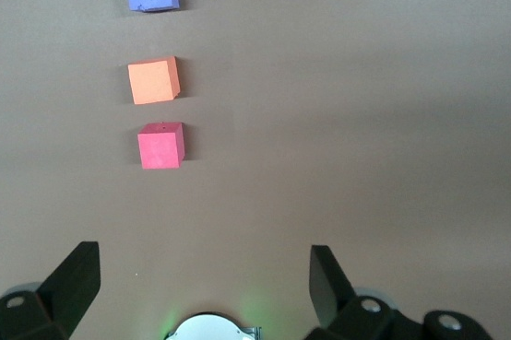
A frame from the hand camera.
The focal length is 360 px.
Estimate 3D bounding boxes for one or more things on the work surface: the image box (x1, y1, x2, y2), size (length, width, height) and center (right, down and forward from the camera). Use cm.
1. pink cube: [137, 123, 184, 169], [6.7, 6.2, 5.9], [-14.9, -4.6, 57.4] cm

